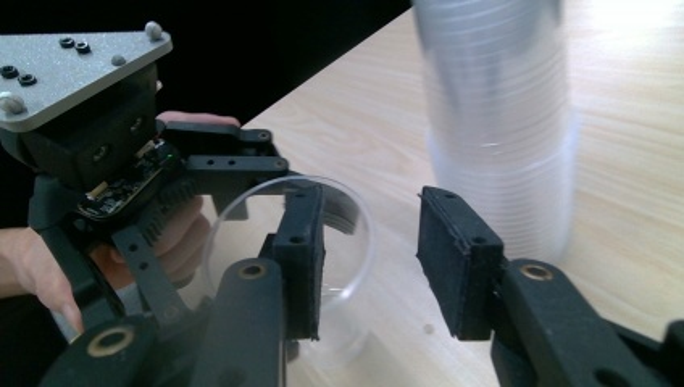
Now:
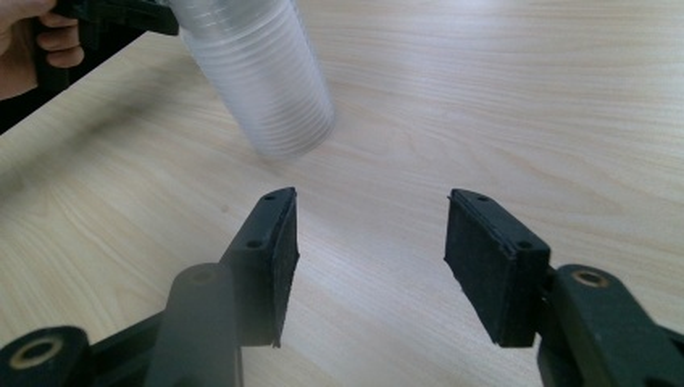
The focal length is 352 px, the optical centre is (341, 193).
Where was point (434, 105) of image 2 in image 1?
out of view
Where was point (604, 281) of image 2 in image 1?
on the gripper
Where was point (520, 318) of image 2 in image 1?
on the gripper
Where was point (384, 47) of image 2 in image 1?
[623, 145]
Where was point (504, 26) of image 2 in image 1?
out of view
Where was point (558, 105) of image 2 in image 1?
out of view
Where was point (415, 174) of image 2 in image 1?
out of view
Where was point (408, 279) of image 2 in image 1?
out of view
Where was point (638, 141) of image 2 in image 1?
out of view
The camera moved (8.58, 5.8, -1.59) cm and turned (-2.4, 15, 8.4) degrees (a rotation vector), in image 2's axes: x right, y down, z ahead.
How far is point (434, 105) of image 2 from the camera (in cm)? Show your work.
In image 1: out of view, so can't triangulate
Estimated depth ≈ 24.2 cm
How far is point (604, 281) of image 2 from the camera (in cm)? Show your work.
In image 1: it moves with the camera, so can't triangulate
Estimated depth ≈ 6.5 cm
